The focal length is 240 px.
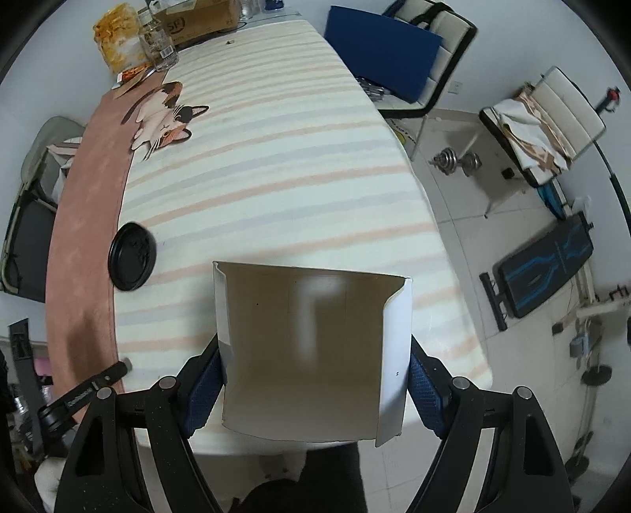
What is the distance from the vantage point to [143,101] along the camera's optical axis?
357mm

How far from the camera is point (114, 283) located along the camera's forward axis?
23.9cm

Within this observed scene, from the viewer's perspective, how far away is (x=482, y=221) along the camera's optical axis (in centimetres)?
105.1

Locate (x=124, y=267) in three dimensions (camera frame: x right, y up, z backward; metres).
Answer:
(-0.251, 0.000, -0.249)

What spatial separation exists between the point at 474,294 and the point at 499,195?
677 millimetres

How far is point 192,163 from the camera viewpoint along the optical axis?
0.955ft

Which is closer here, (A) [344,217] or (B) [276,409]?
(B) [276,409]

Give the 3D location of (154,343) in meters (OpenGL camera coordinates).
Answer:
(-0.188, -0.089, -0.231)

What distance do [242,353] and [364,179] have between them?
24.4cm

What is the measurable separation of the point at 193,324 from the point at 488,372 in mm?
352

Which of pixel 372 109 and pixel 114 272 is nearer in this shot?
pixel 114 272

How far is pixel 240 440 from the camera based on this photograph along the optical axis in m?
0.203

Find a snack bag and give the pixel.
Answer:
[118,40]

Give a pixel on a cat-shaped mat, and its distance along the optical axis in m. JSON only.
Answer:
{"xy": [164, 118], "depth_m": 0.327}

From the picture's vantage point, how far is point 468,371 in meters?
0.215

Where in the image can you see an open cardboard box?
(312,347)

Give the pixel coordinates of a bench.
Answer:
[548, 264]

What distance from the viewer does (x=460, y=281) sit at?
97.2cm

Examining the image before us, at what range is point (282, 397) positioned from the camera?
9.8cm

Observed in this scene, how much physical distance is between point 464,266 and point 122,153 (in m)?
1.286

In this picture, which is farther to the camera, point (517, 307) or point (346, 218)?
point (517, 307)
